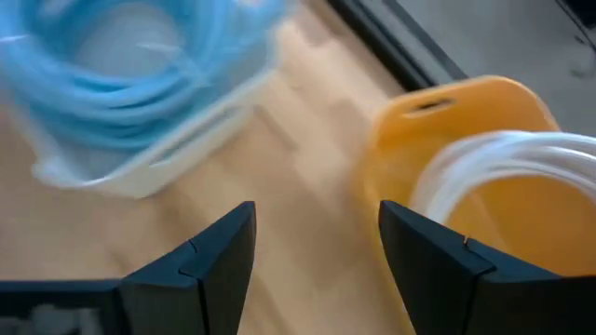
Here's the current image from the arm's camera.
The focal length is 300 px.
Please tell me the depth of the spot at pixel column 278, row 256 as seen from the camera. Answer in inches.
8.9in

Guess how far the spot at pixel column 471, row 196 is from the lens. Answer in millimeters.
262mm

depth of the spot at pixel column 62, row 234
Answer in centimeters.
20.1cm

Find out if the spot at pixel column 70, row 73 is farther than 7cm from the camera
Yep

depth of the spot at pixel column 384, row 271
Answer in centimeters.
23.6cm

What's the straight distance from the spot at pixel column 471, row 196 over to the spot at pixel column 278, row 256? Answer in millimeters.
174mm

